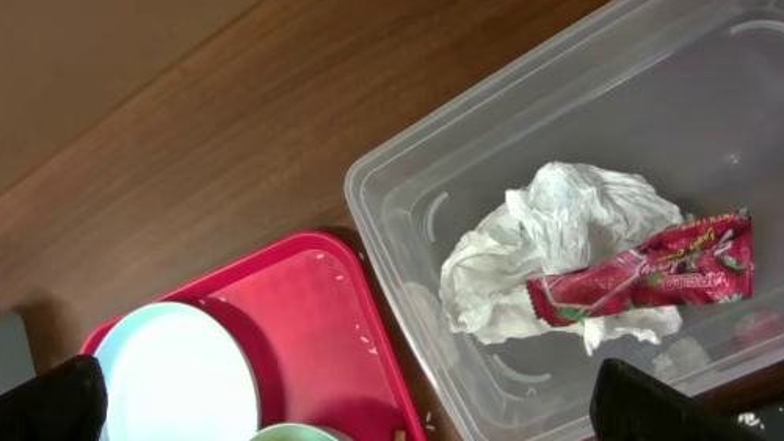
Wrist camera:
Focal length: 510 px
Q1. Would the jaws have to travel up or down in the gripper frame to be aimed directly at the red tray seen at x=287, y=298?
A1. down

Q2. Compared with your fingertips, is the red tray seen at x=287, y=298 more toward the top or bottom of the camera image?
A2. top

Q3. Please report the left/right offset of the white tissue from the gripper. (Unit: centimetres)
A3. right 15.1 centimetres

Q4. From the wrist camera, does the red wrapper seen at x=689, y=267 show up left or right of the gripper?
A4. right

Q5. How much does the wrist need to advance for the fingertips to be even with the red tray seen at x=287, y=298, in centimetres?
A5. roughly 27.4 centimetres

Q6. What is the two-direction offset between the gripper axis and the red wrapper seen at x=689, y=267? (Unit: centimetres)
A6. right 19.9 centimetres; down 9.1 centimetres

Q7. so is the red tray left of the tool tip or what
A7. yes

